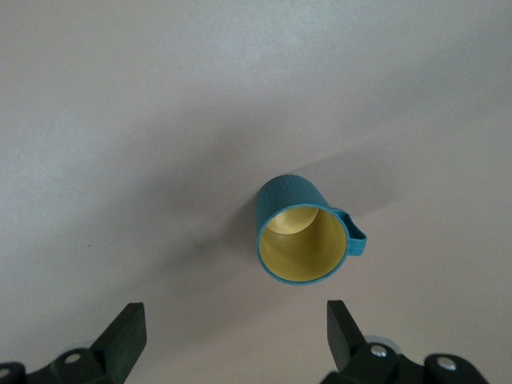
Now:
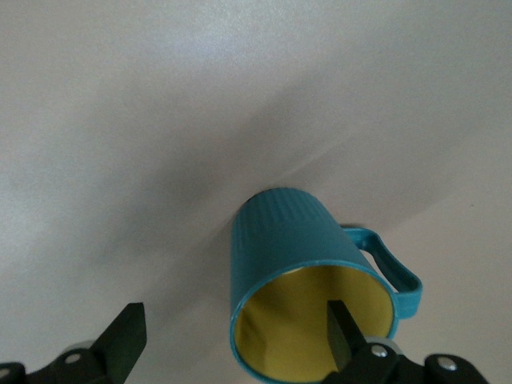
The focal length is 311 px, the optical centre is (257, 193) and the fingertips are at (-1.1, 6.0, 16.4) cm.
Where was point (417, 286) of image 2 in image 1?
[364, 238]
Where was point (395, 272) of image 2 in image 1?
[353, 231]
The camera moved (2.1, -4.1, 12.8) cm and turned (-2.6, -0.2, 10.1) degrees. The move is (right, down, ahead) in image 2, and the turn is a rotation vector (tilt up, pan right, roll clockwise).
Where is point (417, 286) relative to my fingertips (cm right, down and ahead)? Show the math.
Match in image 1: (364, 238)
Lens distortion: small
With the camera's turn undone = (364, 238) rotated by (2.6, 0.2, -10.1) degrees = (370, 204)
Shift in y = 204 - 286 = -82 px
Pixels from centre = 204 - 193 = 11 px
Depth = (focal length * move down - pixels from centre * move ahead) / shift = (311 * (-4.1) - 11 * 12.8) / (-82) = (-1275.1 - 140.8) / (-82) = -1415.9 / (-82) = 17.3 cm
Right of the camera ~ 9.0 cm
Down from the camera ~ 5.3 cm
Offset = (right, down, depth) - fingertips = (9.0, 5.3, 17.3) - (-1.1, 6.0, 16.4) = (10.1, -0.7, 0.9) cm
Between the fingers? no
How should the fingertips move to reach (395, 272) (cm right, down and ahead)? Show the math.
Match in image 1: (353, 231)
Lens distortion: small
With the camera's turn undone = (353, 231) rotated by (2.6, 0.2, -10.1) degrees = (358, 199)
Shift in y = 199 - 272 = -73 px
Pixels from centre = 199 - 193 = 6 px
Depth = (focal length * move down - pixels from centre * move ahead) / shift = (311 * (-4.1) - 6 * 12.8) / (-73) = (-1275.1 - 76.8) / (-73) = -1351.9 / (-73) = 18.5 cm
Right of the camera = (x - centre x) * depth / focal length = (395 - 257) * 18.5 / 311 = 8.2 cm
Down from the camera = (y - centre y) * depth / focal length = (272 - 193) * 18.5 / 311 = 4.7 cm
Offset = (right, down, depth) - fingertips = (8.2, 4.7, 18.5) - (-1.1, 6.0, 16.4) = (9.3, -1.3, 2.1) cm
Between the fingers? no
